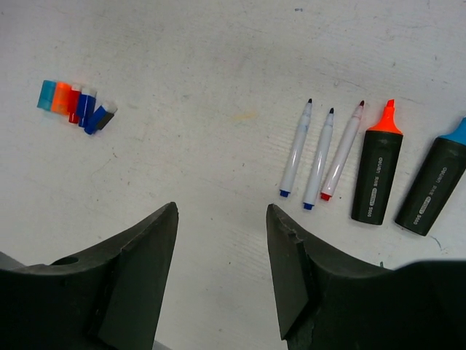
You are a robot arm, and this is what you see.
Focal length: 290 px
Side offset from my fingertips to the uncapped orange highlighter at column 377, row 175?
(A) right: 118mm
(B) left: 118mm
A
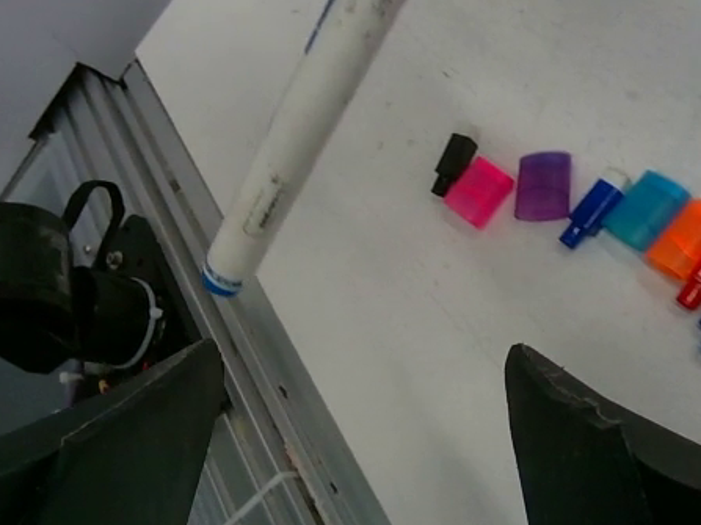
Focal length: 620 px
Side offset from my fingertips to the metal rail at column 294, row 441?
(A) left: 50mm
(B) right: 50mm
A
